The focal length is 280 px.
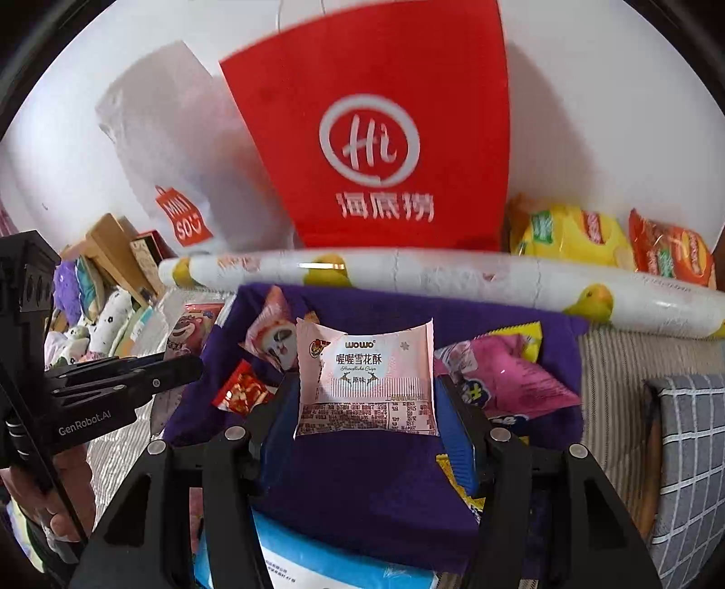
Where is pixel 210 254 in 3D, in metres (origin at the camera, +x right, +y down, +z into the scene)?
(-0.212, -0.072, 0.327)

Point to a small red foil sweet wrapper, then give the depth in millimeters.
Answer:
(240,392), 226 millimeters

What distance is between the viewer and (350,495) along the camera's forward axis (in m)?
0.177

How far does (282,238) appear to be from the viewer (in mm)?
338

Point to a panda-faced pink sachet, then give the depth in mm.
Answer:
[272, 335], 225 mm

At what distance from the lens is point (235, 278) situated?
0.998 feet

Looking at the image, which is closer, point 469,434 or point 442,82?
point 469,434

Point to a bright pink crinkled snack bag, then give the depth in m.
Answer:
[503,378], 0.156 m

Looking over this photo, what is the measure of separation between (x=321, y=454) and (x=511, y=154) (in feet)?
1.216

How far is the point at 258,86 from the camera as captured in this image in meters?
0.165

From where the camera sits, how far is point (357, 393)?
0.360 ft

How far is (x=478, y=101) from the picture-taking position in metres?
0.142

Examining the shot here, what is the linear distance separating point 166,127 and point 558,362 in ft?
1.381

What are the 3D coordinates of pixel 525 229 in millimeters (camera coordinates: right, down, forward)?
(166, -83, 252)

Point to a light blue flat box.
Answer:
(317, 562)

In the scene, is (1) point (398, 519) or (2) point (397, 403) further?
(1) point (398, 519)

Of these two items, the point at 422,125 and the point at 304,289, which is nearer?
the point at 422,125

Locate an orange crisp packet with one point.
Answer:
[671,248]

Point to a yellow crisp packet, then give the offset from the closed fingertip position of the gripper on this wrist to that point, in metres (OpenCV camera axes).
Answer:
(567,235), offset (0.210, -0.114, 0.104)

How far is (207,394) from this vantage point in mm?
232

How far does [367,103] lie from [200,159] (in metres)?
0.184

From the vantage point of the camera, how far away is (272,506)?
155 millimetres

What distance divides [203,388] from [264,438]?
21.0cm
